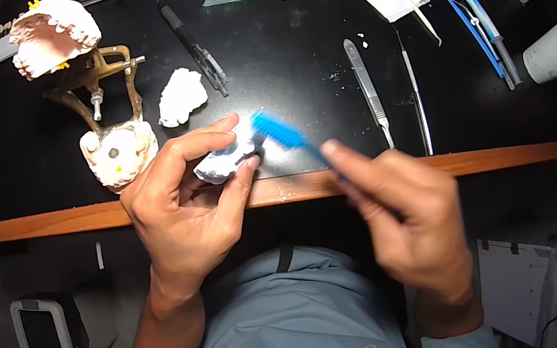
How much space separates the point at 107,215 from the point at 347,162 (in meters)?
0.22

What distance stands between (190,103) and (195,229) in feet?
0.39

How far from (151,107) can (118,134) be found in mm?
42

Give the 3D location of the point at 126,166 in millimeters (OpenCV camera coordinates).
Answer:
(-137, -9, 253)

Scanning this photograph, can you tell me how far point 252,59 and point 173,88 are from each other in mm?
84

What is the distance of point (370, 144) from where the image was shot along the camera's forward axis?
28.9cm

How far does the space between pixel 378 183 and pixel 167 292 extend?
0.19 m

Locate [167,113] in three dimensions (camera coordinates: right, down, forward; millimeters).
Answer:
(-97, -55, 255)

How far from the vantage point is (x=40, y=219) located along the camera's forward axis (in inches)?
9.71

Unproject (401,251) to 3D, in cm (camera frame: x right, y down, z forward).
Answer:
(9.1, 5.4, 20.7)

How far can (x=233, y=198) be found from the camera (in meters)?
0.23

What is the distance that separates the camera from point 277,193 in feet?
0.89

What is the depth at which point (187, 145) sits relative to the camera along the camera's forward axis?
0.643 ft

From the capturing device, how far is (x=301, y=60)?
294 millimetres

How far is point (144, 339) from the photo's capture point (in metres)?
0.30

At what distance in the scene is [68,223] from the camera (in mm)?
251

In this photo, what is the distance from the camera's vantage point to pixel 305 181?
27.4 centimetres

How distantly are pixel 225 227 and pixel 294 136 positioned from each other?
82 mm

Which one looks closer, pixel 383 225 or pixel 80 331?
pixel 383 225
